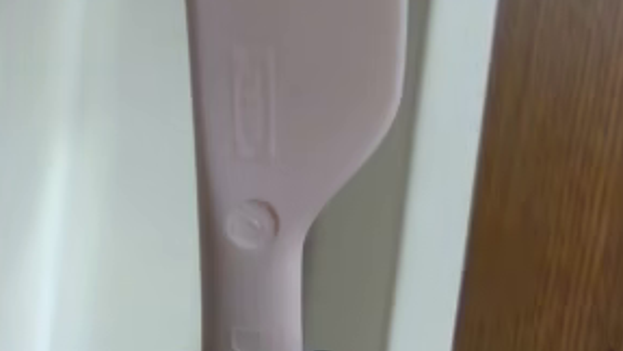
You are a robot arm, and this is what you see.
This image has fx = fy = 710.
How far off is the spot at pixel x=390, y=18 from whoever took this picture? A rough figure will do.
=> 8 cm or so.
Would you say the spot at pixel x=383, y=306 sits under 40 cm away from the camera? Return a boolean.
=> True
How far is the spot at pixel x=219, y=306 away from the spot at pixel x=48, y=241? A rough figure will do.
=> I get 12 cm.
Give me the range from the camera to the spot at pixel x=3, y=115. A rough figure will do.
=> Roughly 16 cm from the viewpoint.
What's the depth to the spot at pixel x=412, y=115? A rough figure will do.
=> It's 18 cm away.
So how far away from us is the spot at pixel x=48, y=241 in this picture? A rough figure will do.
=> The depth is 19 cm.
